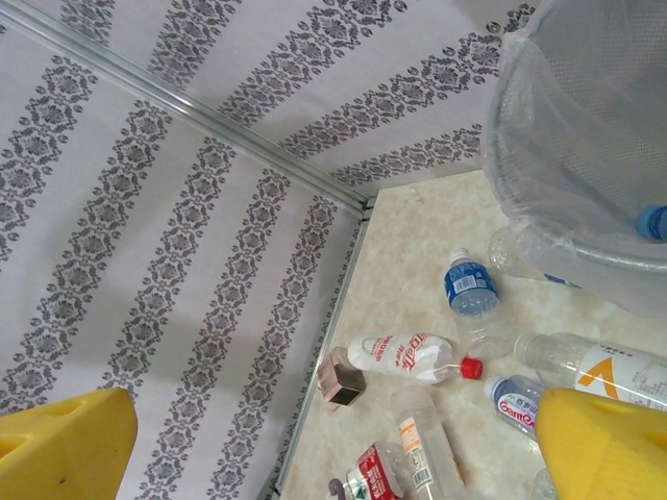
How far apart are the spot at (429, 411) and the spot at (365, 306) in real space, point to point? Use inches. 10.9 in
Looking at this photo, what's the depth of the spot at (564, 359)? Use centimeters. Maybe 40.5 cm.
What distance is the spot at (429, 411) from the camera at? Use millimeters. Around 559 mm.
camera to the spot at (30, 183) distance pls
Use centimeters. Looks like 66.3 cm.
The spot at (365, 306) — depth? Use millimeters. Close to 800 mm.
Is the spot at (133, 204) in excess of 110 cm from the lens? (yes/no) no
